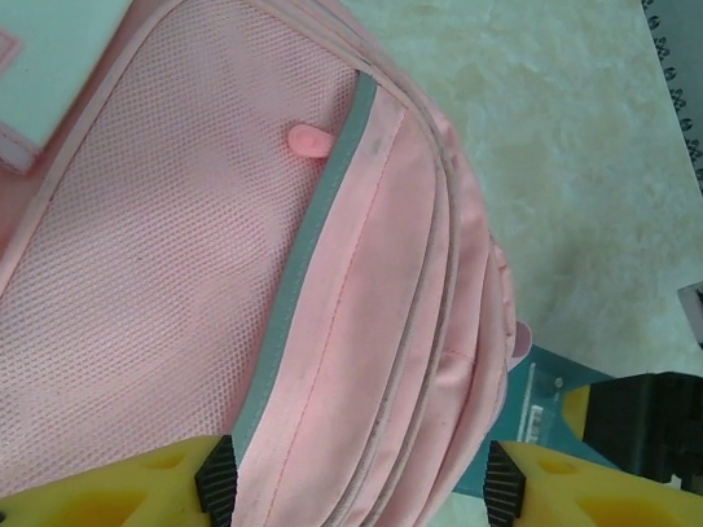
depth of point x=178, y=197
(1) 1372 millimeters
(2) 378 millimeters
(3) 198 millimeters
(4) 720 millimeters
3
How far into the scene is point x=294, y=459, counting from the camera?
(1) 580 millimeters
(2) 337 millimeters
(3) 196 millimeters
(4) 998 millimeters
3
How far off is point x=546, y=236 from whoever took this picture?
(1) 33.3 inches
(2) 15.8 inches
2
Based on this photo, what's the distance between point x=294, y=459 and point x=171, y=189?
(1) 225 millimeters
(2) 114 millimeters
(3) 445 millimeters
2
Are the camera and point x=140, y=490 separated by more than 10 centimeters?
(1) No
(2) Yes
1
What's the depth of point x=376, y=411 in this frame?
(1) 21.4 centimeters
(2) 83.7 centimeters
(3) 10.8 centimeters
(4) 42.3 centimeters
1
